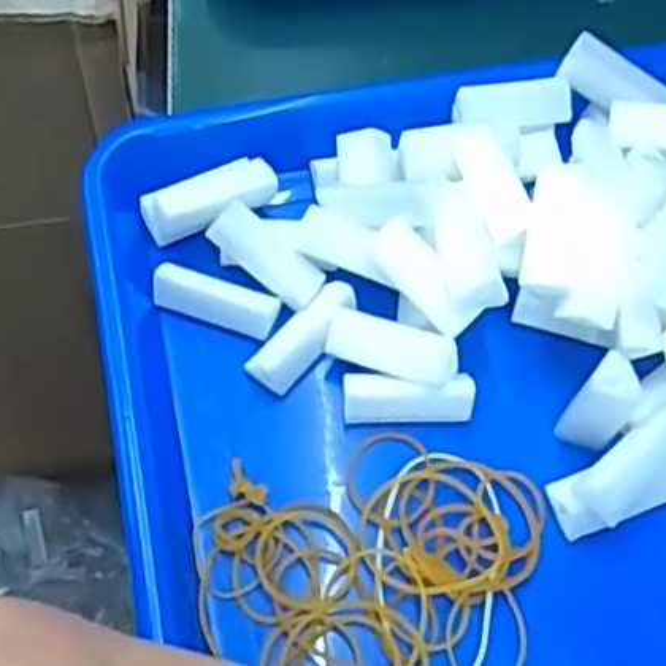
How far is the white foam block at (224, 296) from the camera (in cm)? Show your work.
Endpoints: (153, 280), (275, 322)
Real span ≈ 4.8 cm
Apparent span = sqrt((275 - 153)^2 + (322 - 280)^2) = 129 px
Focal length ≈ 990 px
Distance from the camera = focal length * real span / apparent span = 990 * 4.8 / 129 = 36.8 cm
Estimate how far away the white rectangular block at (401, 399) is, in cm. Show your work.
Endpoints: (342, 397), (475, 397)
Real span ≈ 4.7 cm
Apparent span = 475 - 342 = 133 px
Distance from the camera = focal length * real span / apparent span = 990 * 4.7 / 133 = 35.0 cm
